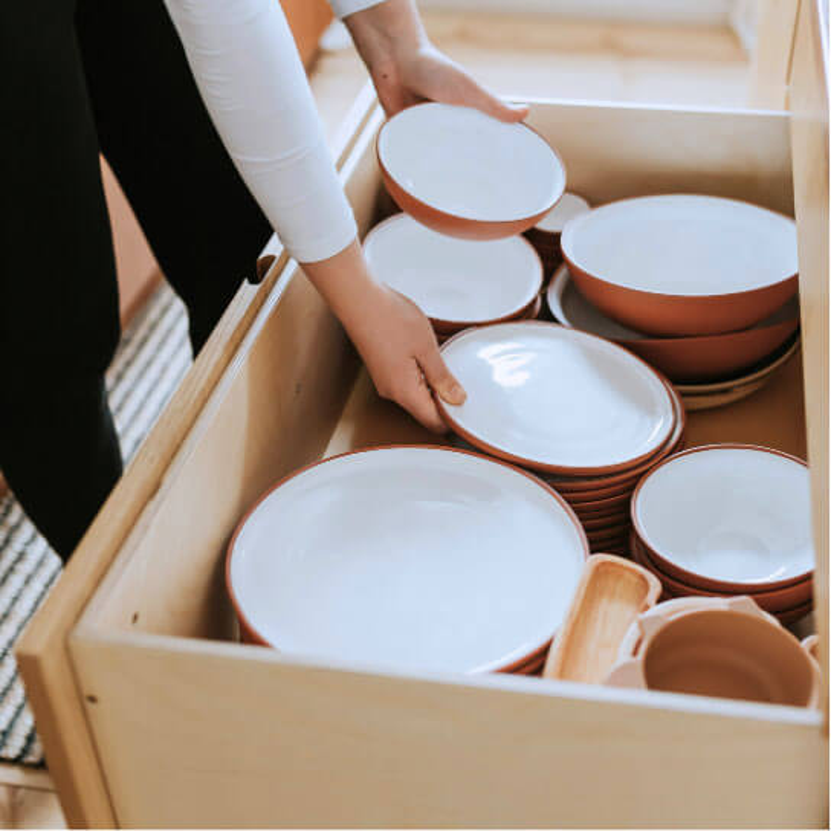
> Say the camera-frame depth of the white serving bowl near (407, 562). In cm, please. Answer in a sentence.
From the viewpoint of this photo, the white serving bowl near (407, 562) is 116.8 centimeters away.
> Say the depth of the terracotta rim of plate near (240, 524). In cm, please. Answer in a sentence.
From the viewpoint of this photo, the terracotta rim of plate near (240, 524) is 114.5 centimeters away.
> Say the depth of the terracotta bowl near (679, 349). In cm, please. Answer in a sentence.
From the viewpoint of this photo, the terracotta bowl near (679, 349) is 139.4 centimeters away.
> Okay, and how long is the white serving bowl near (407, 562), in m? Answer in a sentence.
In real life, the white serving bowl near (407, 562) is about 0.273 meters long.
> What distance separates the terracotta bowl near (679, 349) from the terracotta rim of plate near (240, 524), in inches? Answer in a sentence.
A straight line from the terracotta bowl near (679, 349) to the terracotta rim of plate near (240, 524) would be 18.6 inches long.
